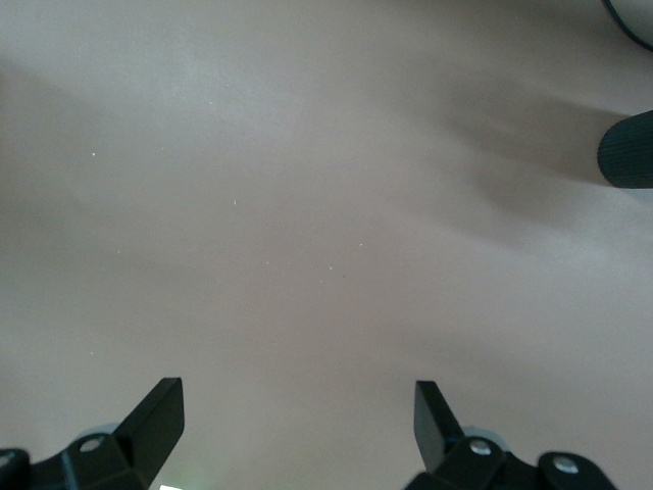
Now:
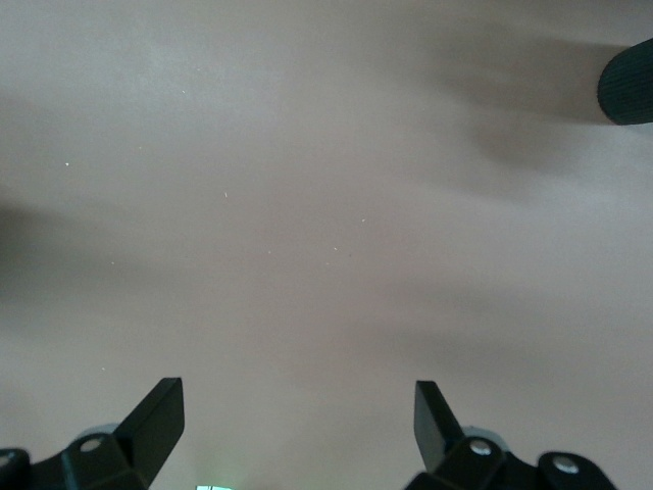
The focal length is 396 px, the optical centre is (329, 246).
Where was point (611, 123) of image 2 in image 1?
[608, 184]
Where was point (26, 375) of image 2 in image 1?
[16, 349]
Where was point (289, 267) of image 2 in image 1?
[284, 280]
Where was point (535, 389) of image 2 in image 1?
[511, 437]
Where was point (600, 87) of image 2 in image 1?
[600, 149]
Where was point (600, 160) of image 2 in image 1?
[595, 218]
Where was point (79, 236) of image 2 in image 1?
[91, 222]
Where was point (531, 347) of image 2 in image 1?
[511, 393]
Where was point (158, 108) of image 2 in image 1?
[185, 115]
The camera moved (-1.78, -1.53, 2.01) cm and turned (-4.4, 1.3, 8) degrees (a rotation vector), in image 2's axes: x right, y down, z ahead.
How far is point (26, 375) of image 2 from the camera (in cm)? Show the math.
Same point in image 1: (16, 349)
Lens distortion: small
Without the rotation = (16, 349) rotated by (4.4, -1.3, -8) degrees = (23, 361)
Disparity in y = 361 - 375 = -14 px
Pixels from centre = 361 - 246 = 115 px
Depth = (focal length * move down - pixels from centre * move ahead) / disparity = (396 * (-1.53) - 115 * 2.01) / (-14) = (-605.88 - 231.15) / (-14) = -837.03 / (-14) = 59.8 cm
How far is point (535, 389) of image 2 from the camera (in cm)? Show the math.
Same point in image 1: (511, 437)
Lens distortion: small
Without the rotation = (511, 437) rotated by (4.4, -1.3, -8) degrees = (517, 374)
Disparity in x = 517 - 535 = -18 px
Pixels from centre = 517 - 329 = 188 px
Depth = (focal length * move right - pixels from centre * move ahead) / disparity = (396 * (-1.78) - 188 * 2.01) / (-18) = (-704.88 - 377.88) / (-18) = -1082.76 / (-18) = 60.2 cm
